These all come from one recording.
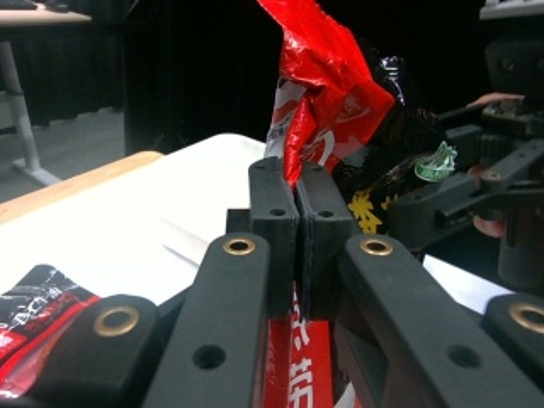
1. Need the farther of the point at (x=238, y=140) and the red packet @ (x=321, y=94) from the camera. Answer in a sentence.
That's the point at (x=238, y=140).
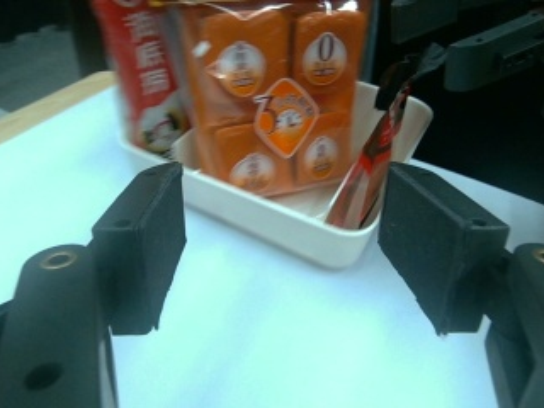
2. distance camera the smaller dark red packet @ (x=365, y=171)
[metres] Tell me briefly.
Estimated at 0.245 metres.
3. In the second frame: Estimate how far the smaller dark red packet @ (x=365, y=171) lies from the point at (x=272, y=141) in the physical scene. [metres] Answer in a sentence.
They're about 0.077 metres apart.
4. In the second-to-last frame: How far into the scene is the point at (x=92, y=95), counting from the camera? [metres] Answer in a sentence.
That's 2.354 metres.
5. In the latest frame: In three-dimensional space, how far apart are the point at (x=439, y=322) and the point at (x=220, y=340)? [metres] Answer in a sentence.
I'd say 0.186 metres.
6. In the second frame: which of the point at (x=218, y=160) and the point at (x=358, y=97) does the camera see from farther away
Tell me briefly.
the point at (x=358, y=97)
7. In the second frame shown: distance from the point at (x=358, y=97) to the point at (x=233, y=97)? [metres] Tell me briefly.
Around 0.125 metres, point to point.
